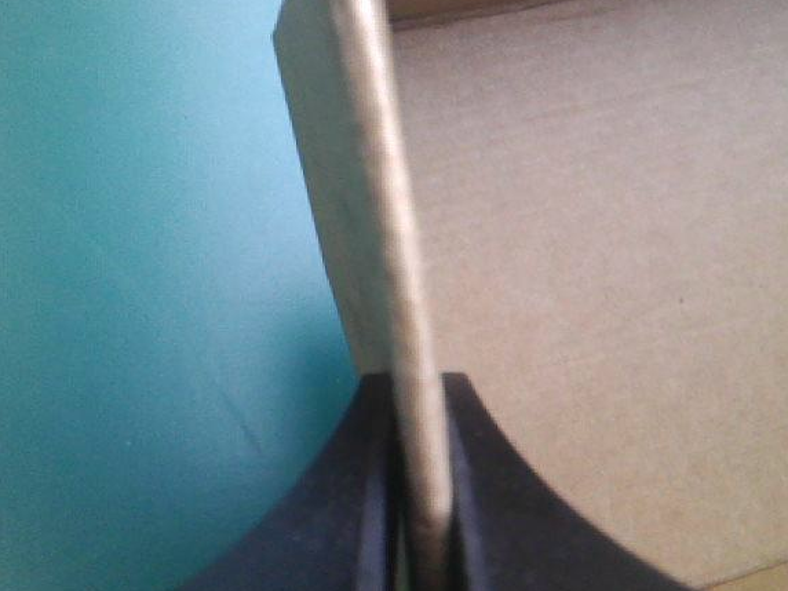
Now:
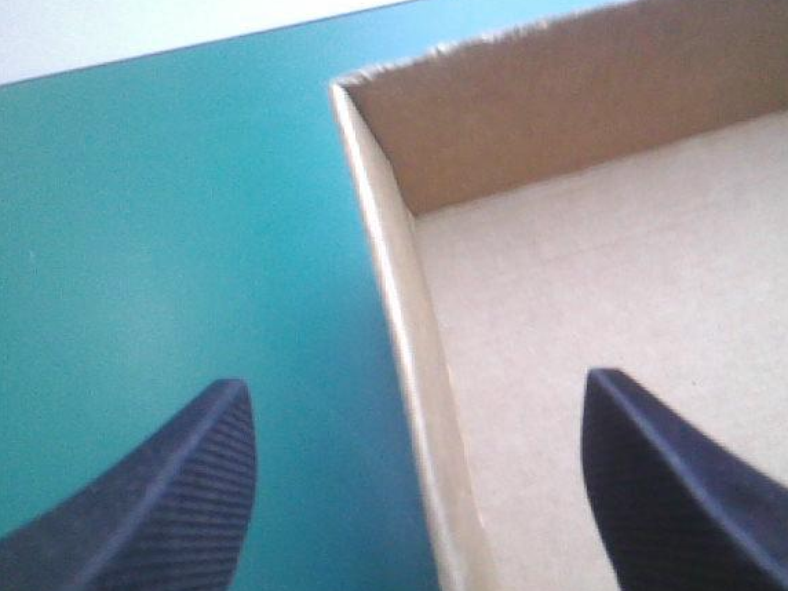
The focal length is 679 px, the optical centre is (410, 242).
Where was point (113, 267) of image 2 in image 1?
out of view
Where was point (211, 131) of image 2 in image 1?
out of view
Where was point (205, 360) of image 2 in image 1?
out of view
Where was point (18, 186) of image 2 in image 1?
out of view
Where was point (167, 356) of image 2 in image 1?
out of view
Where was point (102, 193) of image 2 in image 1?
out of view
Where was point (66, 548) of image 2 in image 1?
on the gripper
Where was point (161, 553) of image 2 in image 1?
on the gripper
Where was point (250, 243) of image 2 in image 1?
out of view
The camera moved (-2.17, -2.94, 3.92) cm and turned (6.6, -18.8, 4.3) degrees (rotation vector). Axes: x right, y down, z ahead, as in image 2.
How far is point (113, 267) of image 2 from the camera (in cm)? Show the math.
Match in image 1: out of view, so can't triangulate
Depth ≈ 28.0 cm
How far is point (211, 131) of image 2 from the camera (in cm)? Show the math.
Match in image 1: out of view, so can't triangulate
Depth ≈ 30.4 cm
